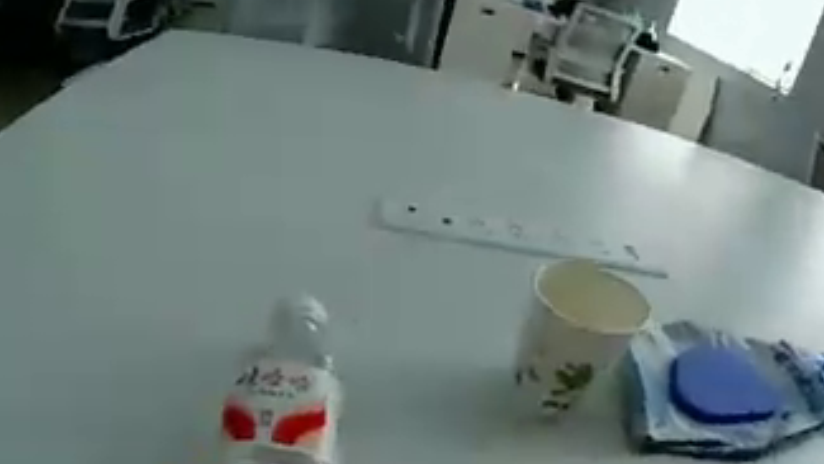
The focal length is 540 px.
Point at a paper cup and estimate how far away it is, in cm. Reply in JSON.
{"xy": [574, 335], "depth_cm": 27.2}
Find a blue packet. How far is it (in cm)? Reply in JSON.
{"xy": [744, 391], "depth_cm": 37.7}
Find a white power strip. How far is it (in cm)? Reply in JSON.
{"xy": [515, 239], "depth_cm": 49.2}
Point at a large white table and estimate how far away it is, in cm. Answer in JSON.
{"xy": [46, 280], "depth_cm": 26.8}
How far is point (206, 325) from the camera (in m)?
0.293
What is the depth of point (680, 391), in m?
0.357
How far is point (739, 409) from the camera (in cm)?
35.7
